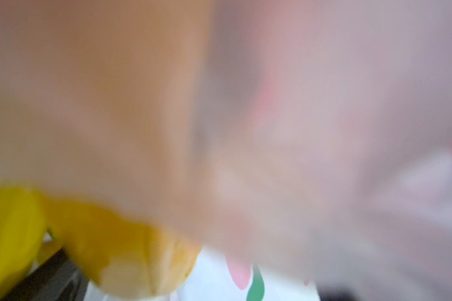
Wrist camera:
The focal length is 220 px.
How far apart sideways are the gripper tips and the orange-yellow fruit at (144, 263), and in what direction, in inches? Count right as positive. -0.7
